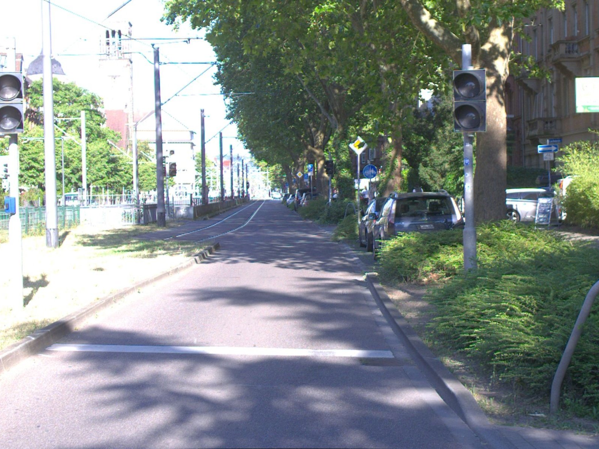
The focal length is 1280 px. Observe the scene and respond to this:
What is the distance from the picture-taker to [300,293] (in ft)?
59.1

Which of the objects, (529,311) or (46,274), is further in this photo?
(46,274)

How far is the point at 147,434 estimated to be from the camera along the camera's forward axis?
8.05 meters

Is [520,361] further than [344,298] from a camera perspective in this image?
No

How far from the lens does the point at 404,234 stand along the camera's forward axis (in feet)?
73.0

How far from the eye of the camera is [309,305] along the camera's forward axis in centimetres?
1664

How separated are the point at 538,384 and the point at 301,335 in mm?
4046

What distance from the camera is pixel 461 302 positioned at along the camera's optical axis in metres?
12.7

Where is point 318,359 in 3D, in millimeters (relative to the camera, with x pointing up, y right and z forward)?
(-1228, 173, 11770)

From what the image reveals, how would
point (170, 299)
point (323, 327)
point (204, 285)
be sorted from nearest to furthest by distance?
1. point (323, 327)
2. point (170, 299)
3. point (204, 285)

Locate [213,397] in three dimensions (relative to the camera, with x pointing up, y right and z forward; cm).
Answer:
(-128, -64, 952)

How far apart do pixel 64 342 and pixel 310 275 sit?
9.82 meters

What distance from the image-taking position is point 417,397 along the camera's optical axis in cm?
971

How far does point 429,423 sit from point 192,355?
359cm

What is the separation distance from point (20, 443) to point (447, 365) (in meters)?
4.17

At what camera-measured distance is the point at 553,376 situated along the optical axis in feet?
30.0

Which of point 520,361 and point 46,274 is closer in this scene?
point 520,361

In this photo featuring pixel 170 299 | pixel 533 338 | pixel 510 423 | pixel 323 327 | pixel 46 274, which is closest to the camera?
pixel 510 423

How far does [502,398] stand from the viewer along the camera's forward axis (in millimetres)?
9486

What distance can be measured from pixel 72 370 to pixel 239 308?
18.2ft

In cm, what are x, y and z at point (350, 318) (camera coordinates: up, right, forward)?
(-111, 61, 1529)

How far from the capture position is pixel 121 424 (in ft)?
27.6

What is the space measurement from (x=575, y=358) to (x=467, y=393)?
90 centimetres
